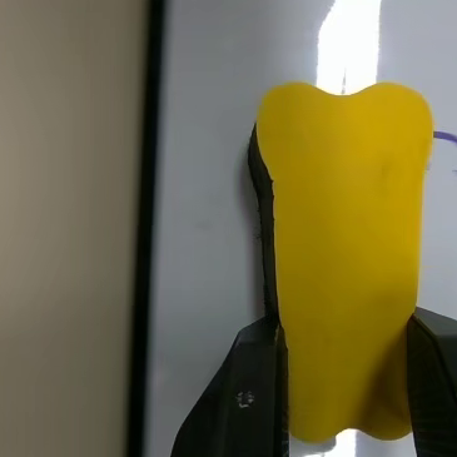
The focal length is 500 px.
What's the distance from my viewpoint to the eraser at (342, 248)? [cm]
About 8.8 centimeters from the camera.
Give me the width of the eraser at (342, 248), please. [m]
Looks like 0.027 meters.
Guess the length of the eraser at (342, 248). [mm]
Around 61 millimeters, longest side.
